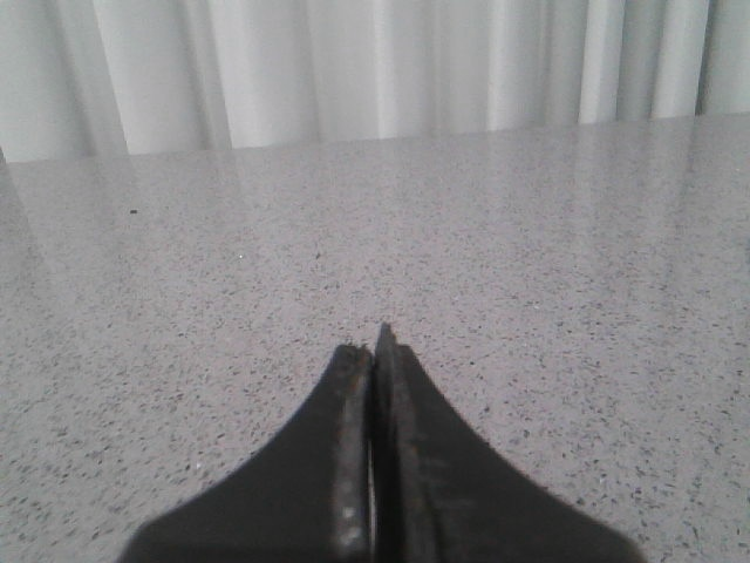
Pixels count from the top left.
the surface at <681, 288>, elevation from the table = 0.0 cm
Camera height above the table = 16.7 cm
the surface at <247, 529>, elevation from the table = 11.8 cm
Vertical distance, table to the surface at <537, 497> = 11.1 cm
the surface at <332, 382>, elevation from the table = 10.4 cm
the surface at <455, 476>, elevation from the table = 11.1 cm
